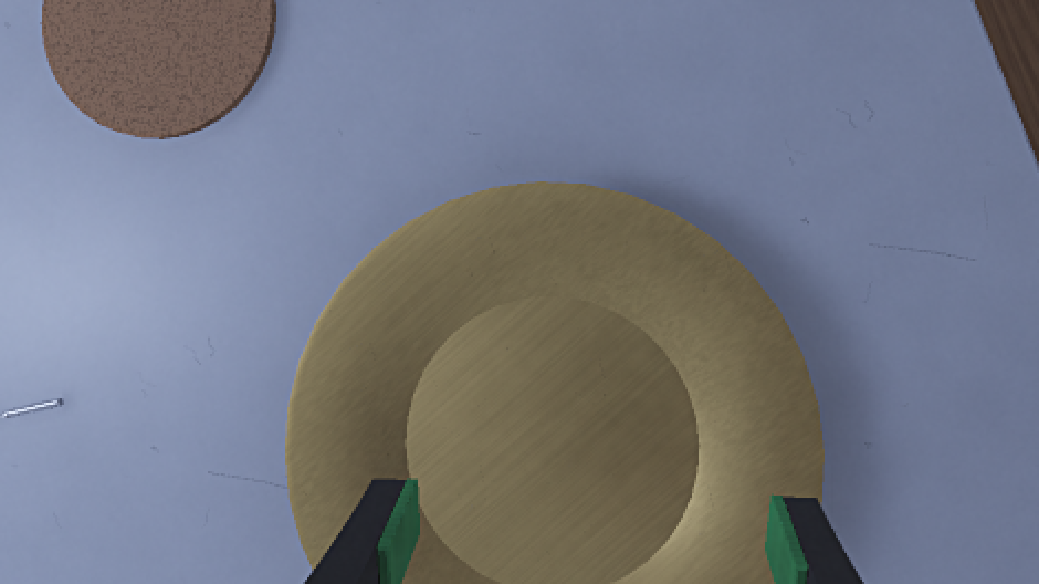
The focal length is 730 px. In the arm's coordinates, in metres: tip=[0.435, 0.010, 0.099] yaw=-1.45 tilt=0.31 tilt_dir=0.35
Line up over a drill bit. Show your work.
Drill bit: pixel (9, 414)
Where the gripper would land: (618, 405)
Offset right in the image ≈ -0.245 m
Offset up in the image ≈ -0.020 m
Image right, in the arm's axes = (cos(yaw), sin(yaw)) = (cos(-1.45), sin(-1.45)) = (0.121, -0.993)
Image up, in the arm's axes = (-sin(yaw), cos(yaw)) = (0.993, 0.121)
Move = offset right × image right + offset up × image up = -0.245 × (0.121, -0.993) + (-0.020) × (0.993, 0.121) = (-0.050, 0.241) m
New position = tip + move = (0.435, 0.010) + (-0.050, 0.241) = (0.385, 0.251) m
Distance to move = √((-0.050)² + 0.241²) = 0.246 m
Already lined up (within 0.02 m)? 0.246 ≥ 0.02, so no
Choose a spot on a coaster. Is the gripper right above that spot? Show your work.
Coaster: pixel (158, 16)
Where the gripper would land: (618, 405)
Offset right in the image ≈ -0.190 m
Offset up in the image ≈ 0.143 m
Image right, in the arm's axes = (cos(yaw), sin(yaw)) = (cos(-1.45), sin(-1.45)) = (0.121, -0.993)
Image up, in the arm's axes = (-sin(yaw), cos(yaw)) = (0.993, 0.121)
Move = offset right × image right + offset up × image up = -0.190 × (0.121, -0.993) + 0.143 × (0.993, 0.121) = (0.119, 0.206) m
New position = tip + move = (0.435, 0.010) + (0.119, 0.206) = (0.554, 0.216) m
Distance to move = √(0.119² + 0.206²) = 0.238 m
Lined up (within 0.02 m)? 0.238 ≥ 0.02, so no
